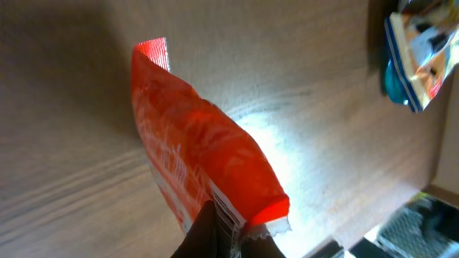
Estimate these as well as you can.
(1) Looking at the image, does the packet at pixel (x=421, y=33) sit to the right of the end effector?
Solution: yes
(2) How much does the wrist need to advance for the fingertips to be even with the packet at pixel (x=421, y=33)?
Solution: 245 millimetres
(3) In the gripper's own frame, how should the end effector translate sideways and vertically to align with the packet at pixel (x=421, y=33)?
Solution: right by 243 millimetres, up by 59 millimetres
